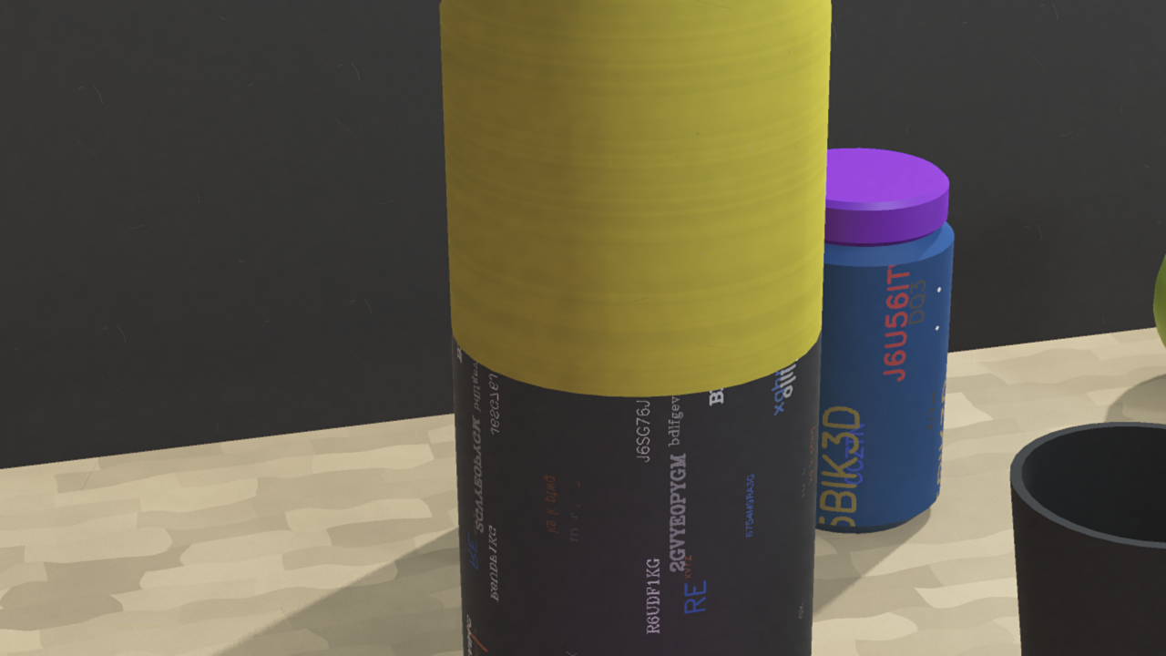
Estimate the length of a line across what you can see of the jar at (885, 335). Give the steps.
Actual size: about 12.6 cm
Edge pixels: (879, 530), (891, 152)
Apparent size = sqrt((891 - 879)^2 + (530 - 152)^2) = 378 px
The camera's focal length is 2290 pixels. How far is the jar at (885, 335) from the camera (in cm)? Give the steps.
Depth = focal length * actual size / apparent size = 2290 * 12.6 / 378 = 76.3 cm
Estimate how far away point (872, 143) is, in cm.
98.7
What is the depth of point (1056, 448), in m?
0.625
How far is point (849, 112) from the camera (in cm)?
97.9
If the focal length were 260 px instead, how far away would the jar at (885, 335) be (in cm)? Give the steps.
Depth = focal length * actual size / apparent size = 260 * 12.6 / 378 = 8.7 cm
